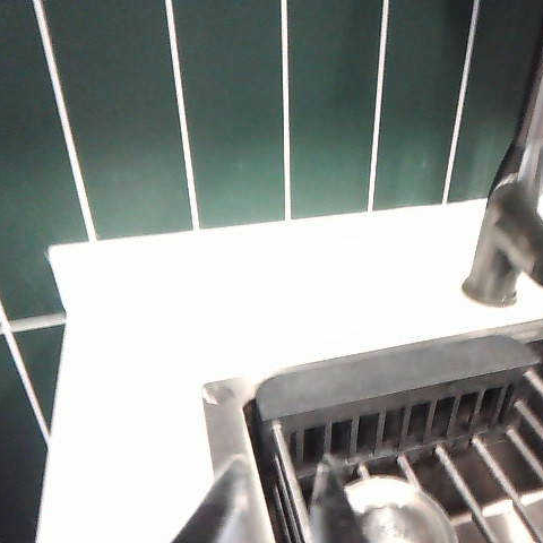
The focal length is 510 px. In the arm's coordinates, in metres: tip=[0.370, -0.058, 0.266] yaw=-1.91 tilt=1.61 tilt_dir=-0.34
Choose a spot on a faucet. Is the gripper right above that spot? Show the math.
Faucet: pixel (522, 226)
Where the gripper would land: below the image
Error right in the image ≈ 0.146 m
Error up in the image ≈ 0.290 m
Image right, in the arm's axes = (cos(yaw), sin(yaw)) = (cos(-1.91), sin(-1.91)) = (-0.333, -0.943)
Image up, in the arm's axes = (-sin(yaw), cos(yaw)) = (0.943, -0.333)
Move = error right × image right + error up × image up = 0.146 × (-0.333, -0.943) + 0.290 × (0.943, -0.333) = (0.225, -0.234) m
Target = tip + move = (0.370, -0.058) + (0.225, -0.234) = (0.595, -0.292) m
Distance to move = √(0.225² + (-0.234)²) = 0.325 m
Lined up (within 0.02 m)? 0.325 ≥ 0.02, so no
